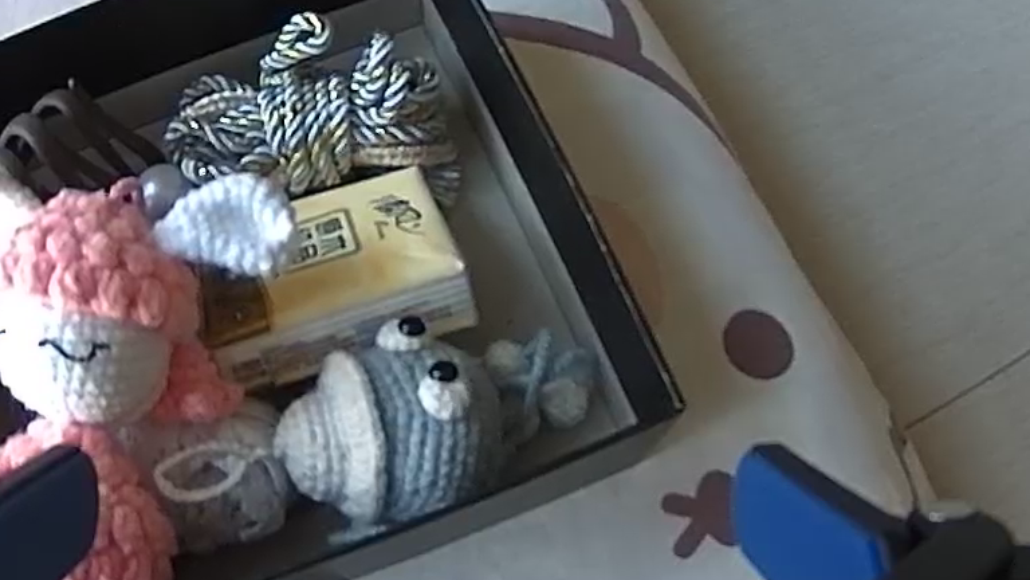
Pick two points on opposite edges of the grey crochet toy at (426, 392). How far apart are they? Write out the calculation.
Physical size ≈ 4.9 cm
Edge pixels: (389, 322), (479, 492)
Size in the image = √((479 − 389)² + (492 − 322)²) = 192 px
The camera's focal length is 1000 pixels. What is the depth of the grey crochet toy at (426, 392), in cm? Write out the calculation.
Depth = focal length × physical size ÷ size in the image = 1000 × 4.9 ÷ 192 = 25.5 cm
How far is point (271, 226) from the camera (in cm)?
23.6
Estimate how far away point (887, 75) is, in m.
0.528
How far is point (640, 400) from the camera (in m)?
0.250
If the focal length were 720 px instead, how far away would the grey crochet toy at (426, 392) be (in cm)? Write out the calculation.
Depth = focal length × physical size ÷ size in the image = 720 × 4.9 ÷ 192 = 18.4 cm
